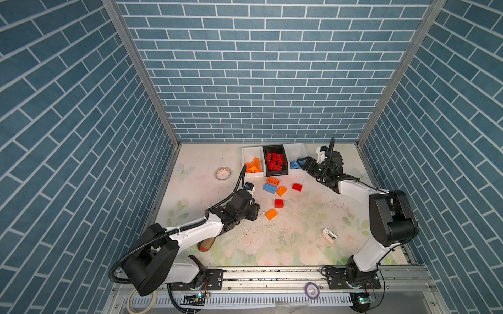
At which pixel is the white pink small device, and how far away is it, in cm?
(329, 235), 84.9 cm
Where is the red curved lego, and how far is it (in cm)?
(295, 186), 101.4 cm
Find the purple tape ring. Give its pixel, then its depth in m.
(312, 291), 0.733 m
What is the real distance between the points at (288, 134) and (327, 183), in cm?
54.6
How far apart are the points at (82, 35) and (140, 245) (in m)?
0.68
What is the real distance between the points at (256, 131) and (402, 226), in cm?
88.7
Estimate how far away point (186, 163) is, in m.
1.13
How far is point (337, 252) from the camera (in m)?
0.82
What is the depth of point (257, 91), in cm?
99.7
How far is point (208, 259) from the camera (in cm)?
80.0
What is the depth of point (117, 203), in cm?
75.6
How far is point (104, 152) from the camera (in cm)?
68.8
